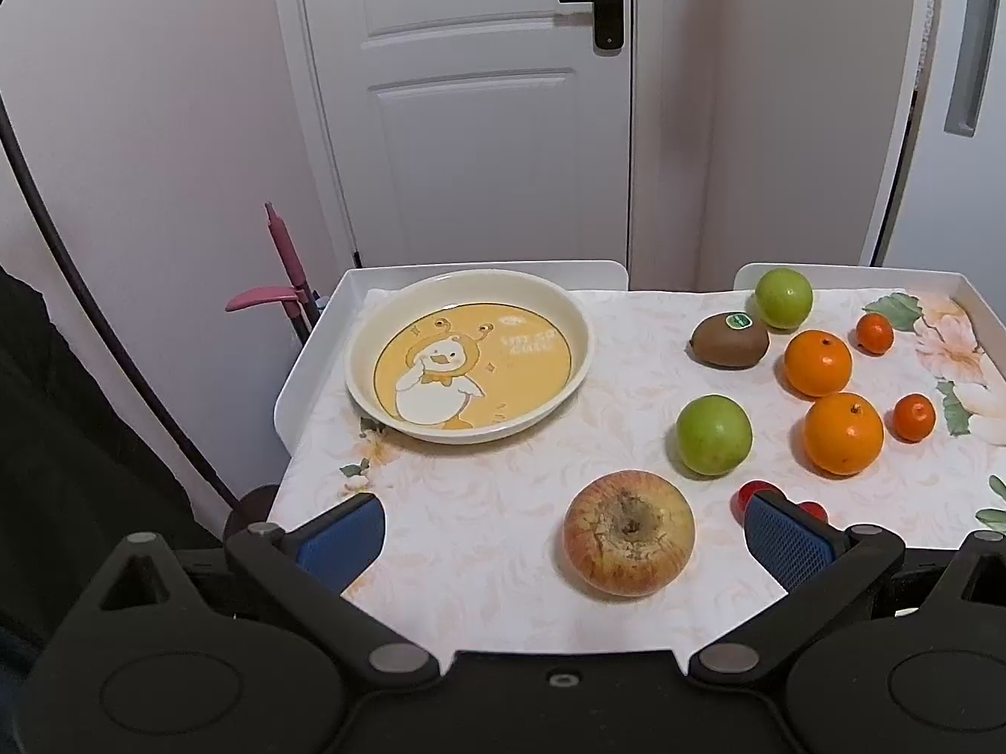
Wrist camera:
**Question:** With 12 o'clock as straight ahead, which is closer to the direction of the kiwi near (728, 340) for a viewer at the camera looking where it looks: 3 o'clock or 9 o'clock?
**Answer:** 3 o'clock

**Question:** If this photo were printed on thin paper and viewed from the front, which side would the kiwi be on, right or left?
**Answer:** Right

